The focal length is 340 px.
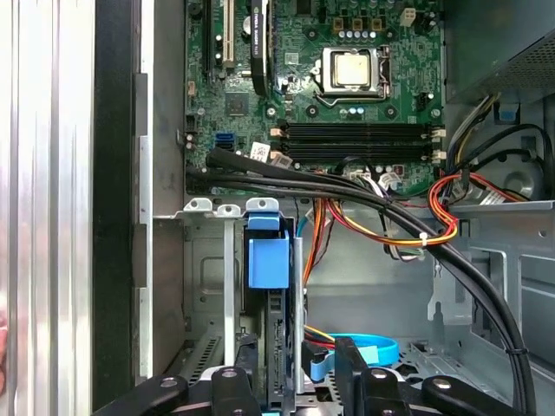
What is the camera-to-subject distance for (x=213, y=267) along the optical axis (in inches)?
13.18

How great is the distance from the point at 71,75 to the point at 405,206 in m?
0.35

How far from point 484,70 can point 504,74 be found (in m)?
0.01

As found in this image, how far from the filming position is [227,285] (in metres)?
0.18

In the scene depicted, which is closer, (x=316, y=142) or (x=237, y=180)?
(x=237, y=180)

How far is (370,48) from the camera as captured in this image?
324 mm

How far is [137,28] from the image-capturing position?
170 mm

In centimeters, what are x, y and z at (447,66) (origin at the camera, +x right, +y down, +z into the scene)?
(16.5, -14.2, 33.1)

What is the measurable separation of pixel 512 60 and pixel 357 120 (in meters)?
0.12

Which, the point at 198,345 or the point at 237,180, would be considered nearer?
the point at 237,180

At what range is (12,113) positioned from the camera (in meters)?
0.34

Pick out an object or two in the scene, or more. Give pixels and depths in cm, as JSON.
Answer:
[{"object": "metal drive cage", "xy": [207, 277], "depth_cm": 33.4}]

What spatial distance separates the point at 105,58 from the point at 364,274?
0.28 meters

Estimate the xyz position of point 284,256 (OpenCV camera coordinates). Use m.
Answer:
(0.004, 0.023, 0.182)

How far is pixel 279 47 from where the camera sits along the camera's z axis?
326 millimetres

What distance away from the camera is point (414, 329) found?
33.8 centimetres

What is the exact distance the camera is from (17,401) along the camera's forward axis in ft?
1.10

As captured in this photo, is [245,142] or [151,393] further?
[245,142]
